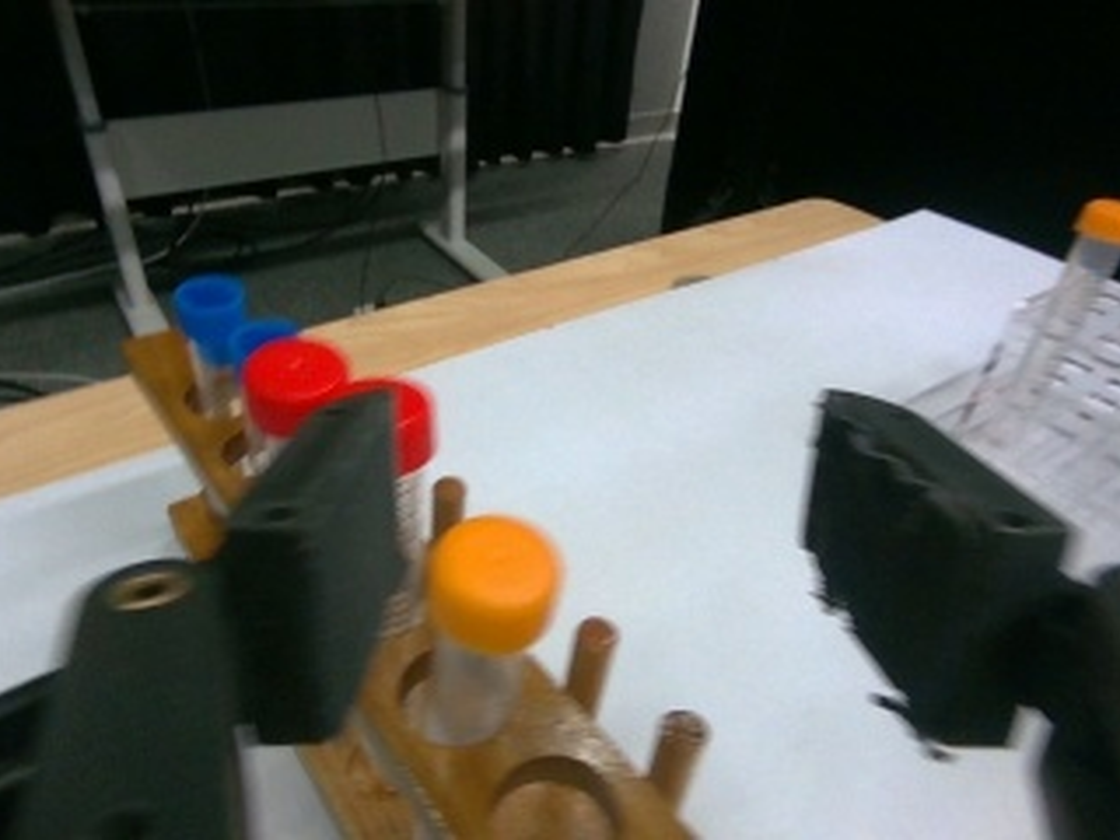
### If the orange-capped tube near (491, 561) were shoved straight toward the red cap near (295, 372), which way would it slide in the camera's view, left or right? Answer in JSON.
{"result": "left"}

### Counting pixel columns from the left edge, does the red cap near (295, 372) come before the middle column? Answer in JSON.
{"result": "yes"}

